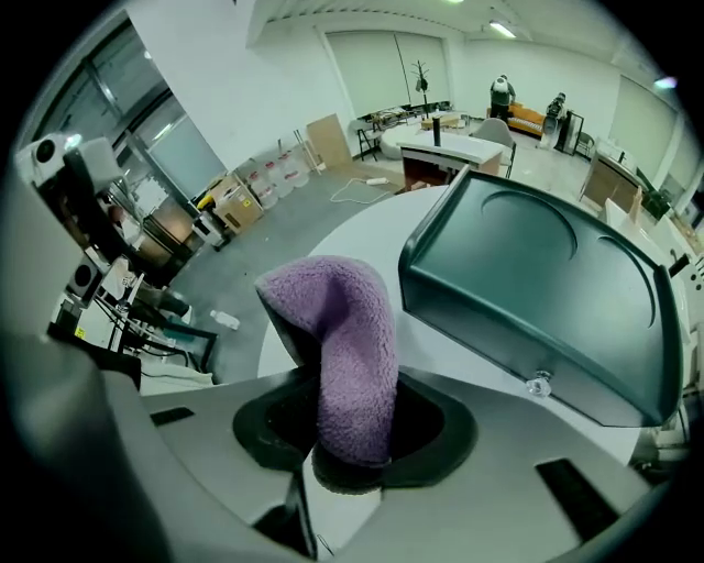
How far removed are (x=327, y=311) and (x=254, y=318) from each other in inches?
51.61

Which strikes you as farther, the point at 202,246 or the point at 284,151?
the point at 202,246

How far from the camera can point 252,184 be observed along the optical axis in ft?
6.302

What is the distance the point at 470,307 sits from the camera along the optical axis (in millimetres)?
81

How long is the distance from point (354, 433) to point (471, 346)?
10.9 centimetres

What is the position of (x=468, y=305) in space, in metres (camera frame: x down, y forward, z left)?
(0.012, 0.082, -0.062)

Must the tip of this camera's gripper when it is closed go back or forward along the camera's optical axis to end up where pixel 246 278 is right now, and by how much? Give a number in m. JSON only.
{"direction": "forward", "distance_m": 1.305}

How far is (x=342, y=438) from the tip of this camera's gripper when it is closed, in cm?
4.9

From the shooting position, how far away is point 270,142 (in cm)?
194.6

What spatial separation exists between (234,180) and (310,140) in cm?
140.5

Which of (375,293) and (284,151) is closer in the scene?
(375,293)

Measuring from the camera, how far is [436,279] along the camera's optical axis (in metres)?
0.090

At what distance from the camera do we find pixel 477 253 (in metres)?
0.090

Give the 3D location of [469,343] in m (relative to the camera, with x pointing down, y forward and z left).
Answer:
(0.047, 0.111, -0.088)

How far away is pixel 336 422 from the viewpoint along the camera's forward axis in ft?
0.211

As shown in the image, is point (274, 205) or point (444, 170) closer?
point (444, 170)

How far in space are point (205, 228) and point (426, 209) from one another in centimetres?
265.8

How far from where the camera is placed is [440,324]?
121 mm

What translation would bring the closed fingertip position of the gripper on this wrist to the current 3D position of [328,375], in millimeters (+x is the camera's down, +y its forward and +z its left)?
(-8, -31, 6)

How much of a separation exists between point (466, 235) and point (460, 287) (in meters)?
0.041

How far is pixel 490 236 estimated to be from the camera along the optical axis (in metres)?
0.093

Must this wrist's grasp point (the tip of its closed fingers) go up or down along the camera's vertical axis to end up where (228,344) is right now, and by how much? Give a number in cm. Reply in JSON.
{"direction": "down", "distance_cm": 42.7}

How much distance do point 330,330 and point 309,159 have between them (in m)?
2.885

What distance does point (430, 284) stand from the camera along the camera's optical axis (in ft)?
0.304

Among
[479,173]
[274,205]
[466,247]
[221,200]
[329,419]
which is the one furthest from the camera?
[274,205]

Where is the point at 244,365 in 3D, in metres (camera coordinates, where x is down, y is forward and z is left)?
(0.559, 0.945, 0.755)

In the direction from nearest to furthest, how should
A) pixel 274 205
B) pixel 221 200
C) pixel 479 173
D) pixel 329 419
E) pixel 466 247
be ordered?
pixel 329 419
pixel 466 247
pixel 479 173
pixel 221 200
pixel 274 205
